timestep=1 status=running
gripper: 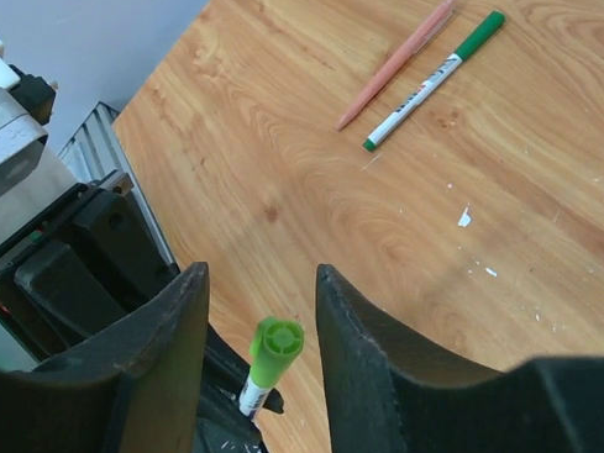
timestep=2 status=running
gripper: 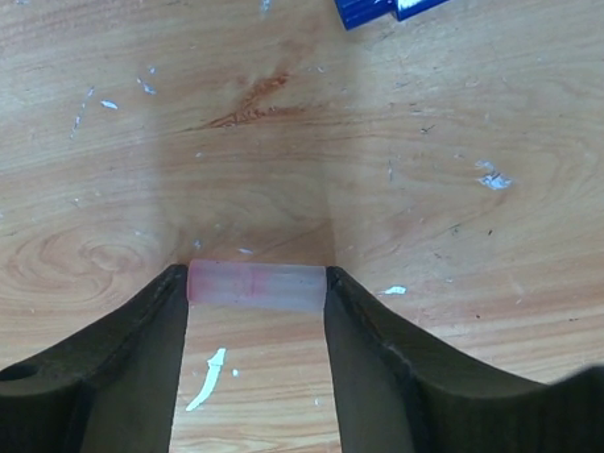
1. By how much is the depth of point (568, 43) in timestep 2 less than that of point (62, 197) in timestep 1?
7.6 cm
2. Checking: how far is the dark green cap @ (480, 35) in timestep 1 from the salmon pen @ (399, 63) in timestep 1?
Around 6.6 cm
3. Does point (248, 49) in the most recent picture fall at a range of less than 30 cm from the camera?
Yes
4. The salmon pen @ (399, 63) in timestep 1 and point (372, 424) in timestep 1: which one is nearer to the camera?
Point (372, 424) in timestep 1
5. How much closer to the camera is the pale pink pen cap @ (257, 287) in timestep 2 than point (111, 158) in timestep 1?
49.1 cm
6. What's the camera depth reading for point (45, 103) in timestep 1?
Around 16.6 cm
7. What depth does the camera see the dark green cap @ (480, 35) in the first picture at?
Around 37.1 cm
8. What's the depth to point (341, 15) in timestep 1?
Around 47.6 cm
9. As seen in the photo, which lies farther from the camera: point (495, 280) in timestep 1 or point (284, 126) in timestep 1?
Point (284, 126) in timestep 1
